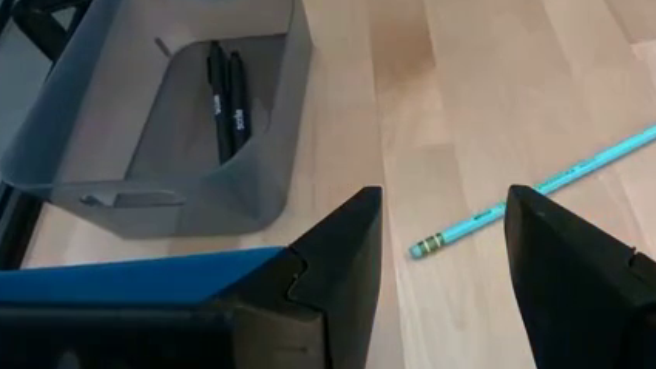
The grey bin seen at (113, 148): still ahead of the fingertips after they advance 30 cm in the direction they face? Return a boolean.

False

What is the depth gap between the gripper fingertips and the black pen seen at (219, 82), along the approach direction only? In cm, please. A rough figure will do. Digits only.

27

Is the grey bin positioned to the left or right of the gripper in this frame?

left

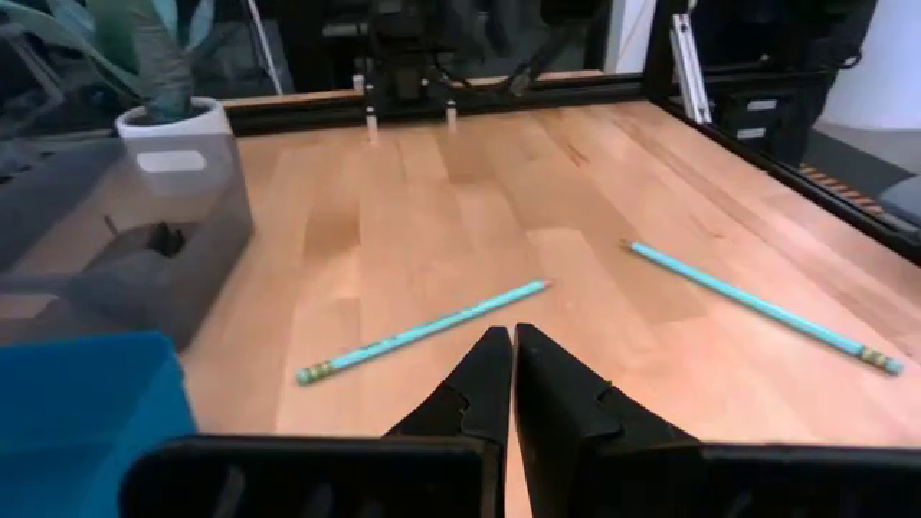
The light-blue pencil seen at (766, 308): still ahead of the fingertips after they advance 45 cm in the direction they face? Return a boolean.

False

What is the depth gap between the gripper fingertips and the smooth blue bin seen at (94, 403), along the approach direction only? In cm, please. A rough figure will do. Digits only.

10

Is the smooth blue bin positioned to the left or right of the gripper in this frame?

left

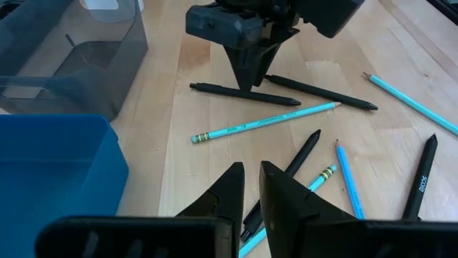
The grey bin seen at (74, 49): still ahead of the fingertips after they advance 13 cm in the direction they face? Return a boolean.

True

What is the depth gap between the gripper fingertips and the pencil seen at (202, 137), along the approach direction only? In cm, please. A rough figure will do. Digits only.

15

Is the pencil seen at (202, 137) positioned to the left or right of the gripper in this frame?

left

